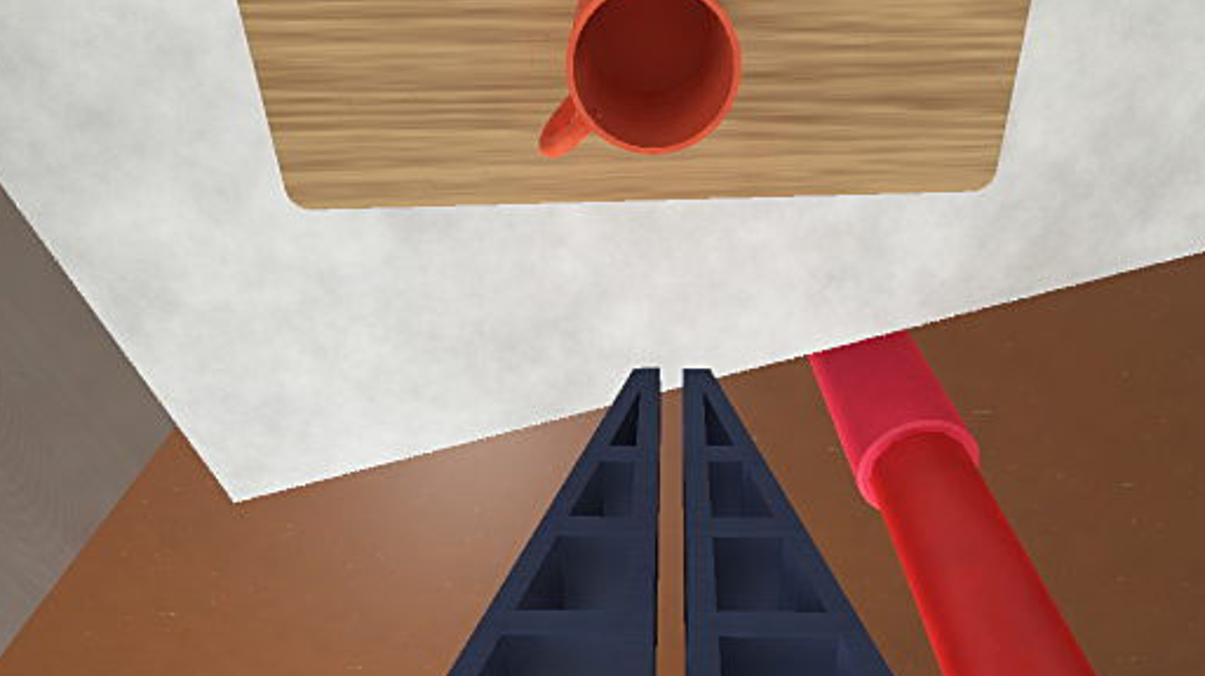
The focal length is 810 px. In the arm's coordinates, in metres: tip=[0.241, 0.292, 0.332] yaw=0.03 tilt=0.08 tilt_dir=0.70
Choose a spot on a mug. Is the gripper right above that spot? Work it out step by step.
Mug: pixel (647, 59)
Spot straight below the gripper: (633, 33)
Gap right in the image ≈ 0.008 m
Gap up in the image ≈ -0.014 m
Image right, in the arm's axes = (cos(yaw), sin(yaw)) = (cos(0.03), sin(0.03)) = (1.000, 0.030)
Image up, in the arm's axes = (-sin(yaw), cos(yaw)) = (-0.030, 1.000)
Move = gap right * image right + gap up * image up = 0.008 * (1.000, 0.030) + (-0.014) * (-0.030, 1.000) = (0.008, -0.014) m
New position = tip + move = (0.241, 0.292) + (0.008, -0.014) = (0.249, 0.278) m
Length of the move = sqrt(0.008^2 + (-0.014)^2) = 0.016 m
Lined up (within 0.02 m)? 0.016 < 0.02, so yes
